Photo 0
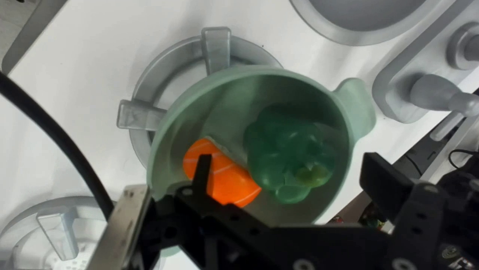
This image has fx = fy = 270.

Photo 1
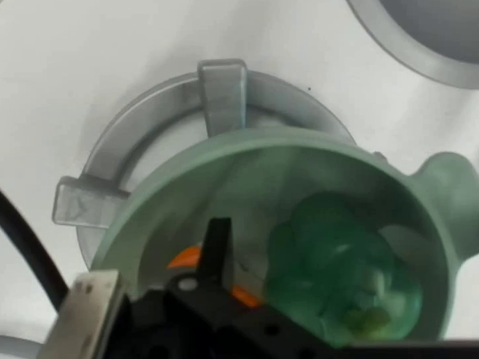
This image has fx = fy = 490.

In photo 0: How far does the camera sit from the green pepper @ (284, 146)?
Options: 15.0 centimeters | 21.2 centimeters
15.0 centimeters
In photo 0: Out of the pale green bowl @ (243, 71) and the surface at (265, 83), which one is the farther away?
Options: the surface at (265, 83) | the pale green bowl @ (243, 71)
the surface at (265, 83)
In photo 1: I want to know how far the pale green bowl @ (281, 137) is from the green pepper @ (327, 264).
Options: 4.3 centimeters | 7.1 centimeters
4.3 centimeters
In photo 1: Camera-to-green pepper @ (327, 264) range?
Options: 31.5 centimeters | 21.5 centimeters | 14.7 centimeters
14.7 centimeters
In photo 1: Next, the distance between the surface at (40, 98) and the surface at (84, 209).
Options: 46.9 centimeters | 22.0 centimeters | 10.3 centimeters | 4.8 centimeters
4.8 centimeters
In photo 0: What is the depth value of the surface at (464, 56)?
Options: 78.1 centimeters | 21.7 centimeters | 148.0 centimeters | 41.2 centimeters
21.7 centimeters
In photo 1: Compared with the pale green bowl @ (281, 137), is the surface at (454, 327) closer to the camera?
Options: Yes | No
No
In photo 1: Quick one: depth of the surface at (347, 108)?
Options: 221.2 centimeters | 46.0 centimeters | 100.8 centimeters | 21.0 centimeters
21.0 centimeters
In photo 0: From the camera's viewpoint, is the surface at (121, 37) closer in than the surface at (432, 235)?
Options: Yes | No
No
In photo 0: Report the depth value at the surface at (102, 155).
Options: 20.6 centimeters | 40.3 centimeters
20.6 centimeters
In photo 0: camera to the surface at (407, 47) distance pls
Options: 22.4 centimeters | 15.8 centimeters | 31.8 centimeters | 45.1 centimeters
22.4 centimeters
